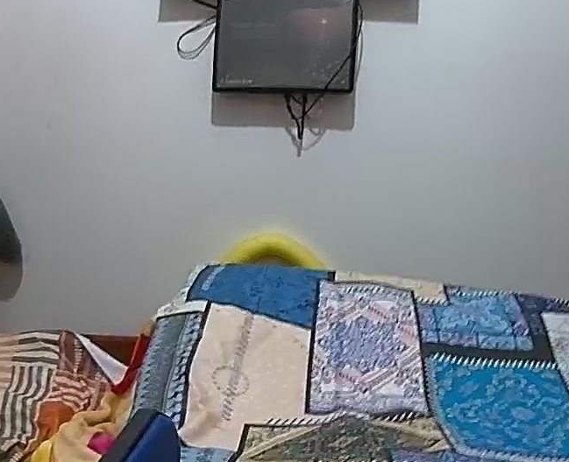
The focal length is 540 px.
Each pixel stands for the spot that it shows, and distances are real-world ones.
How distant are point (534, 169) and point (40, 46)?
1616 mm

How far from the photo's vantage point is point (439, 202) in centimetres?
156.9

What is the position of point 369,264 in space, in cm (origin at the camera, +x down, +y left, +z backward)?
(10.1, -25.8, -162.6)

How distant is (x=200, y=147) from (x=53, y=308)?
749 millimetres

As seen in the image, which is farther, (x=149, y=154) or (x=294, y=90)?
(x=149, y=154)

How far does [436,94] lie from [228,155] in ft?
2.079

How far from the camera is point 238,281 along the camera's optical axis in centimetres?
90.5

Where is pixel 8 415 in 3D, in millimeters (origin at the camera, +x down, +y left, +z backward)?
(324, 533, -870)

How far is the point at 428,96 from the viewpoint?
1.501 metres

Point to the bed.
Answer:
[491, 399]

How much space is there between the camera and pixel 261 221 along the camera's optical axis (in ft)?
5.312

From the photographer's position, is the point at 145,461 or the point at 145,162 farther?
the point at 145,162

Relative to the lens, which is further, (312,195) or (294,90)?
(312,195)

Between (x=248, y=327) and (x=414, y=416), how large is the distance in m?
0.287

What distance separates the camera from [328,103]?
5.016 ft

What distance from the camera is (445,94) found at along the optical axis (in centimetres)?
149.6

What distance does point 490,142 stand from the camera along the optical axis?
151.5 centimetres

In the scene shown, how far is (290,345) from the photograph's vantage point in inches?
31.44
